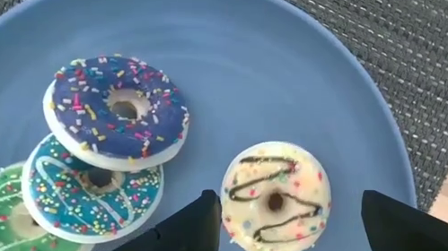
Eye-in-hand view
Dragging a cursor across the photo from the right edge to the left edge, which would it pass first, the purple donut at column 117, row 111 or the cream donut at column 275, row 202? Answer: the cream donut
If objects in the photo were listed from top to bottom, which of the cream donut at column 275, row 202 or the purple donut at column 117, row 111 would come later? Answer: the cream donut
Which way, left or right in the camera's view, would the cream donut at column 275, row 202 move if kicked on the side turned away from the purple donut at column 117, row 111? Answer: left
